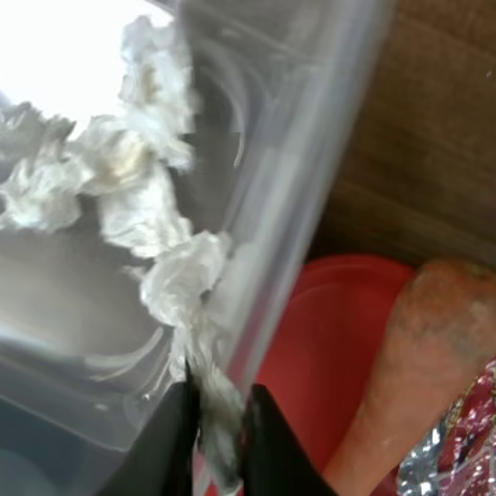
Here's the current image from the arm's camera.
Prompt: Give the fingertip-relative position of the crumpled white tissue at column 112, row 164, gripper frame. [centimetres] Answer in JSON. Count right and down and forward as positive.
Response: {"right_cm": -4.7, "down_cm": -2.0, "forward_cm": 11.7}

